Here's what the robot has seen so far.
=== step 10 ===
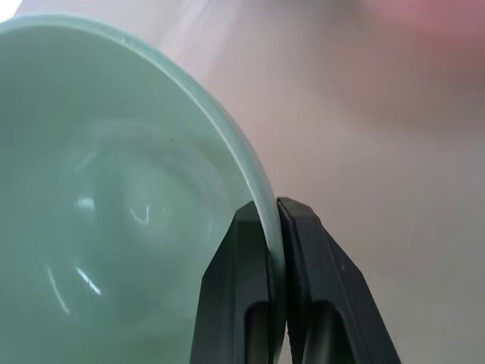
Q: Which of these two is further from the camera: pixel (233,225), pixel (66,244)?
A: Pixel (66,244)
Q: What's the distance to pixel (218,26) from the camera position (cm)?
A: 27.1 centimeters
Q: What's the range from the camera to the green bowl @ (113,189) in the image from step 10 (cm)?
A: 13.2 centimeters
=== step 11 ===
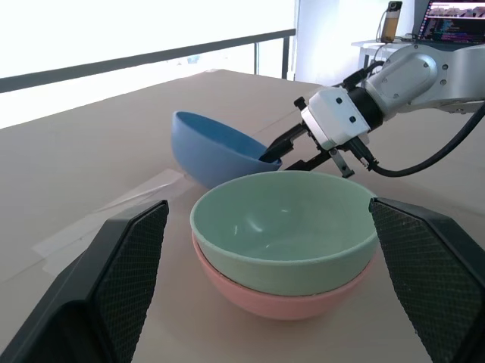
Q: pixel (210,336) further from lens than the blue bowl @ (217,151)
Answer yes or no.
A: No
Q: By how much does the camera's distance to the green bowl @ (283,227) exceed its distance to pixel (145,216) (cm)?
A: 20.5 centimeters
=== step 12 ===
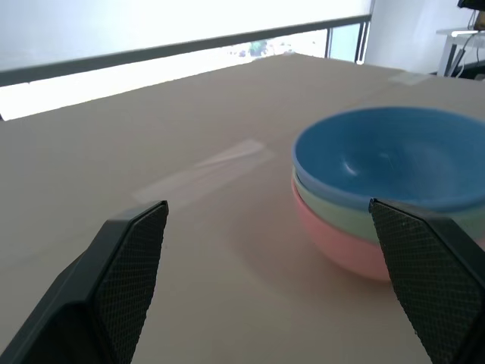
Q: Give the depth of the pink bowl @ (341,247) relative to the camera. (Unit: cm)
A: 20.4 centimeters
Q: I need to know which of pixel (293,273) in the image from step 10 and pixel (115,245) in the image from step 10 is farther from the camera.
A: Pixel (115,245) in the image from step 10
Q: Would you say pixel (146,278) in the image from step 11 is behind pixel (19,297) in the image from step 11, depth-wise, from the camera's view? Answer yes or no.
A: No
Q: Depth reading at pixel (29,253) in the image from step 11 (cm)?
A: 29.9 centimeters
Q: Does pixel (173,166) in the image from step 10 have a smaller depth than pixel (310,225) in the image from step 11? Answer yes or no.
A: Yes
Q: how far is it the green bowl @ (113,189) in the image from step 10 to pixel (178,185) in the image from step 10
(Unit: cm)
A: 3.3 centimeters
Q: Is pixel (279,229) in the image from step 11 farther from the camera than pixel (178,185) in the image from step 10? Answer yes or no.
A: Yes
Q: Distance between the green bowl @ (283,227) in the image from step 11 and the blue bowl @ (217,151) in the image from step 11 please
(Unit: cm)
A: 10.0 centimeters
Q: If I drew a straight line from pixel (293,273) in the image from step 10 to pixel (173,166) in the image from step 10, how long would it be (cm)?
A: 7.4 centimeters
